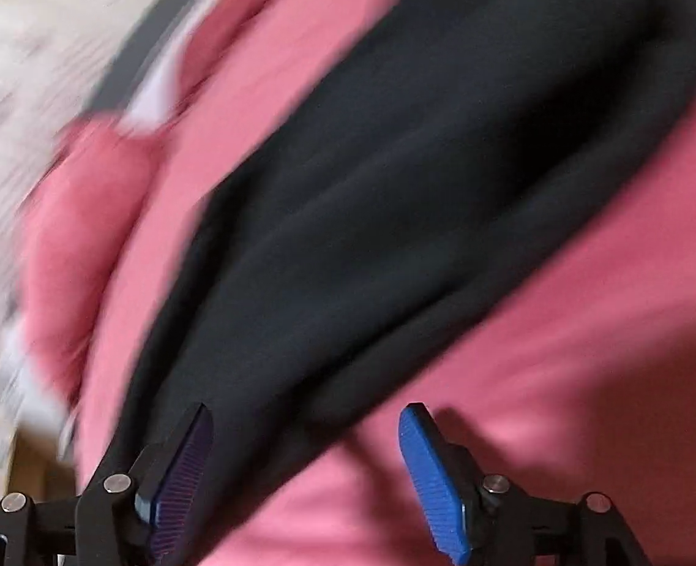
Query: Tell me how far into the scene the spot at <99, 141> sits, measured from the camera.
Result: About 91.3 cm from the camera.
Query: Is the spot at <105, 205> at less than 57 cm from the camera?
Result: No.
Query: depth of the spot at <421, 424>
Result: It's 10.3 cm away.
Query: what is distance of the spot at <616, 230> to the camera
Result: Estimated at 10.3 cm.
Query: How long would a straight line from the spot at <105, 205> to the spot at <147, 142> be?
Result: Just about 21.7 cm.
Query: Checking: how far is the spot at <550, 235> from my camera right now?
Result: Close to 12.0 cm.
